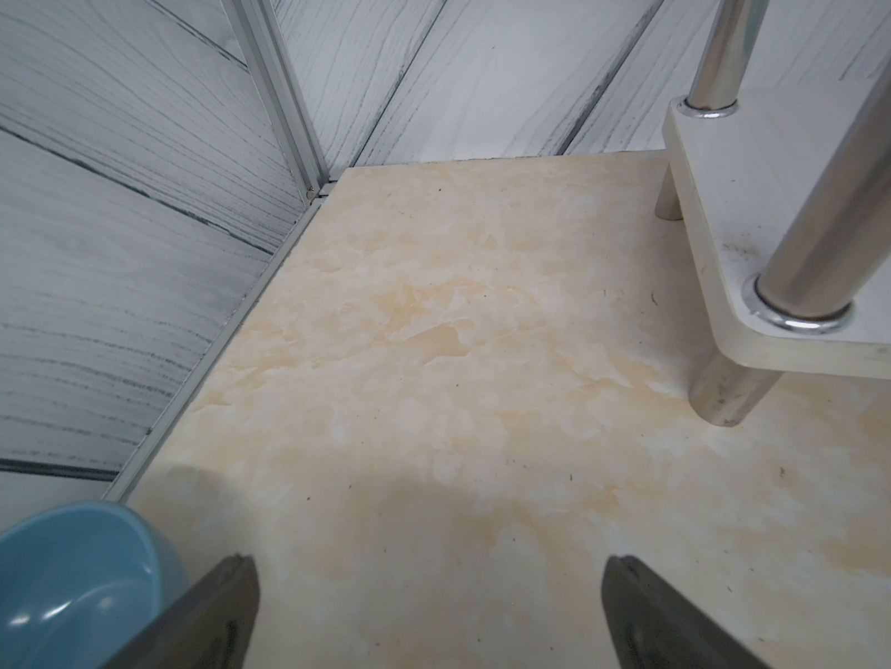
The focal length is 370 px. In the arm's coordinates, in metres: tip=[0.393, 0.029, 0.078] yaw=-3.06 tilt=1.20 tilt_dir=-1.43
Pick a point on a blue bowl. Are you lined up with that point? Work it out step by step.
Blue bowl: at (65, 586)
Going straight down, the gripper lands at: (444, 618)
Gap right in the image ~ -0.170 m
Gap up in the image ~ 0.014 m
Image right, in the arm's axes = (cos(yaw), sin(yaw)) = (cos(-3.06), sin(-3.06)) = (-0.997, -0.082)
Image up, in the arm's axes = (-sin(yaw), cos(yaw)) = (0.082, -0.997)
Move = gap right * image right + gap up * image up = -0.170 * (-0.997, -0.082) + 0.014 * (0.082, -0.997) = (0.171, 0.000) m
New position = tip + move = (0.393, 0.029) + (0.171, 0.000) = (0.564, 0.029) m
Length of the move = sqrt(0.171**2 + 0.000**2) = 0.171 m
Lined up (within 0.02 m)? 0.171 >= 0.02, so no
